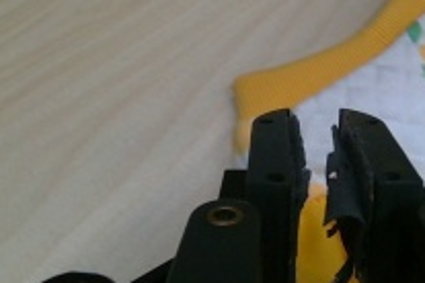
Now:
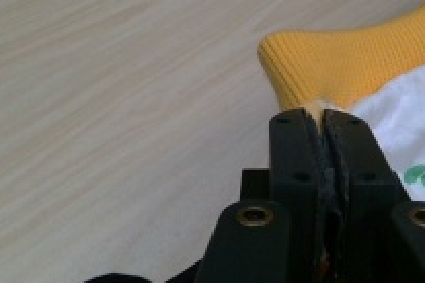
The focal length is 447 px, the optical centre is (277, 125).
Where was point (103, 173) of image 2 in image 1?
[44, 76]
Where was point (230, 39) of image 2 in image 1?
out of view
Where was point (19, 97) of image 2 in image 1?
out of view
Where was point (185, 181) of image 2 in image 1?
[138, 84]
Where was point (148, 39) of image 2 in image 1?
out of view
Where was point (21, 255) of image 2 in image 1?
out of view
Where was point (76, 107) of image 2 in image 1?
[15, 7]
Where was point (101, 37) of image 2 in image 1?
out of view
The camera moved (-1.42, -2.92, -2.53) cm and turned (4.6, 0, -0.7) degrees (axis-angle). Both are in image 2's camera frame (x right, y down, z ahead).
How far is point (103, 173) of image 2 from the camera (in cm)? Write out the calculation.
In image 1: (44, 76)
Lens distortion: small
With the camera's turn undone = (44, 76) rotated by (-4.6, 0, 0.7) degrees = (46, 109)
Shift in y = 109 − 173 = -64 px
Pixels from centre = 109 − 125 = -16 px
Depth = (focal length × move down − pixels from centre × move ahead) / shift = (447 × (-2.92) − (-16) × (-2.53)) / (-64) = (-1305.24 − 40.48) / (-64) = -1345.72 / (-64) = 21.0 cm
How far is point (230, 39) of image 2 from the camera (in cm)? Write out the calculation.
In image 1: out of view, so can't triangulate
Estimated depth ≈ 25.6 cm
